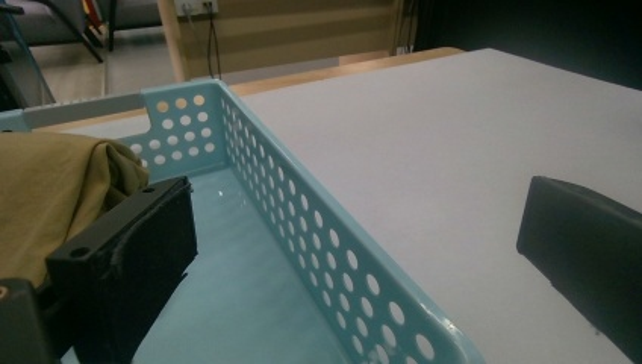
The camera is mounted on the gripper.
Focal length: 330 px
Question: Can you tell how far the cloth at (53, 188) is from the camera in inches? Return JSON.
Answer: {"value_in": 6.9}

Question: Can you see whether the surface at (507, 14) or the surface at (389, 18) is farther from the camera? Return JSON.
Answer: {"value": "surface at (389, 18)"}

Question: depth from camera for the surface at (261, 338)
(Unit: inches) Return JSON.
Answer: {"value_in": 7.4}

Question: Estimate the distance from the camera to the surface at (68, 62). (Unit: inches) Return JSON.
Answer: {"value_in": 111.6}

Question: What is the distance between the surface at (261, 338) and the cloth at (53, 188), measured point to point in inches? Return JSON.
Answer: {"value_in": 5.5}

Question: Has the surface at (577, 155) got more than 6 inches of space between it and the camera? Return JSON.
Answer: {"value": true}

